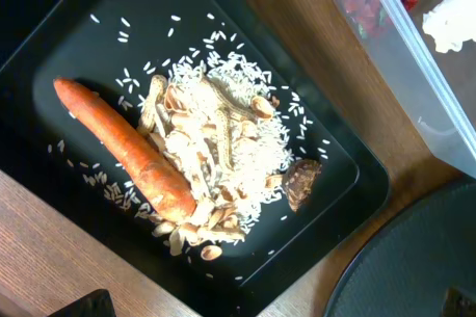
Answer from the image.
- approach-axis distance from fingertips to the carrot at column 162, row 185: 15 centimetres
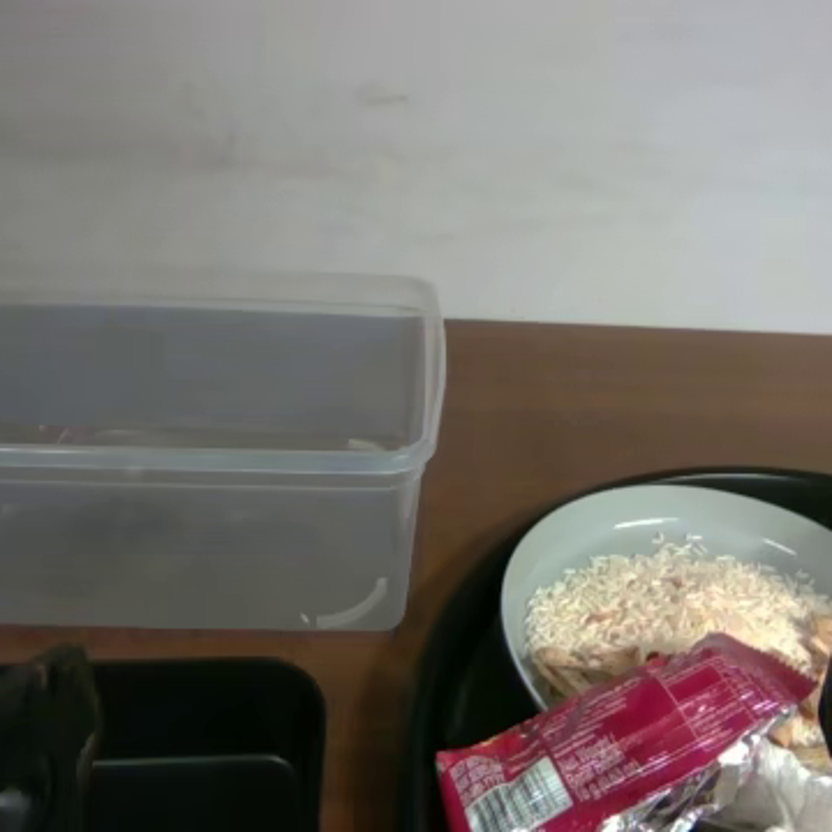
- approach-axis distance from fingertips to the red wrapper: 9 centimetres
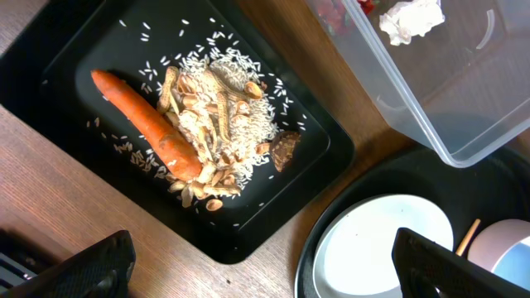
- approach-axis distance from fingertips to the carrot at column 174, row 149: 15 centimetres
